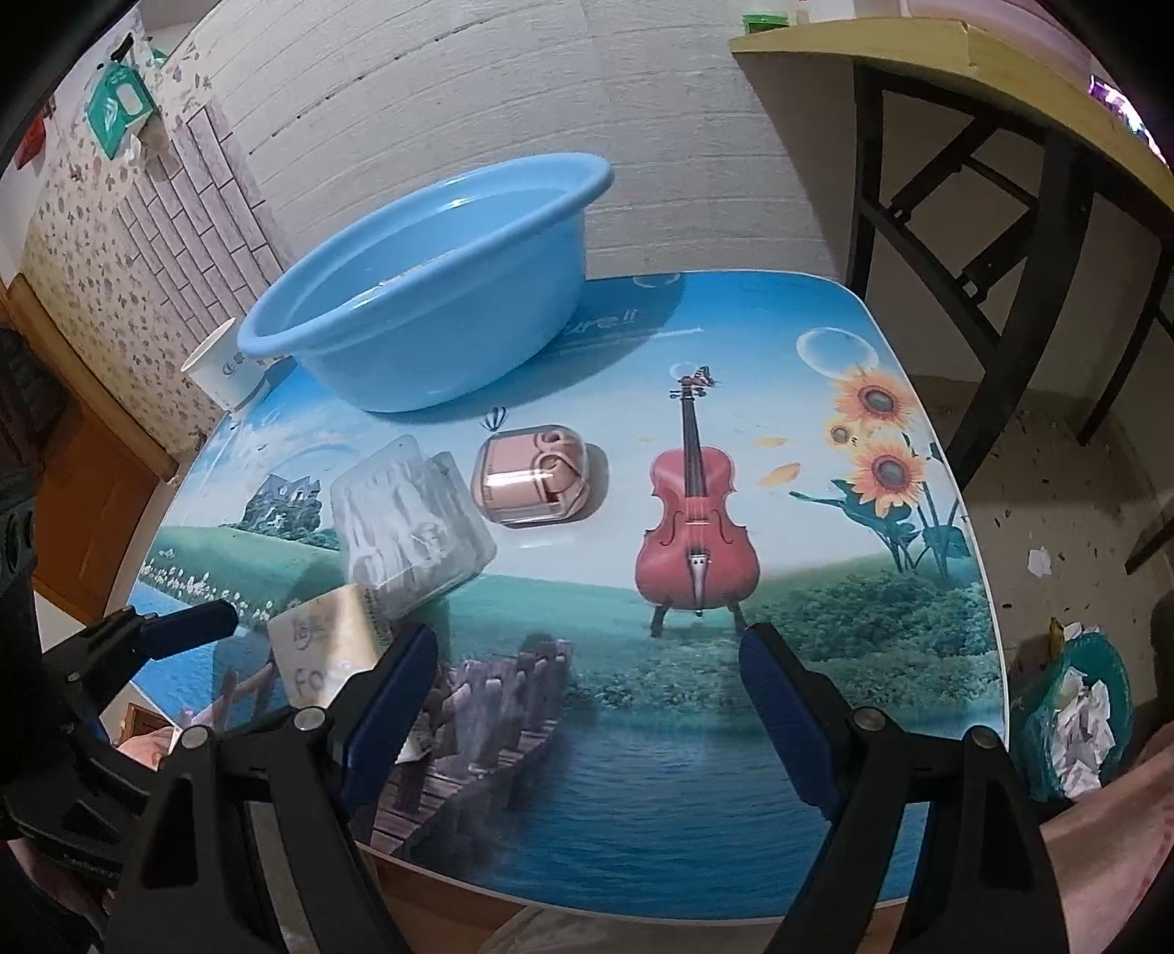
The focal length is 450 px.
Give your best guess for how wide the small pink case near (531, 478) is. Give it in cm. 4.7 centimeters
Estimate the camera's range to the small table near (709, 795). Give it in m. 0.115 meters
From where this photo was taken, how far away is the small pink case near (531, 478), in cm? 17.1 centimeters
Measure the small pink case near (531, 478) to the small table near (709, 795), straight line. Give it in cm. 13.0 centimeters
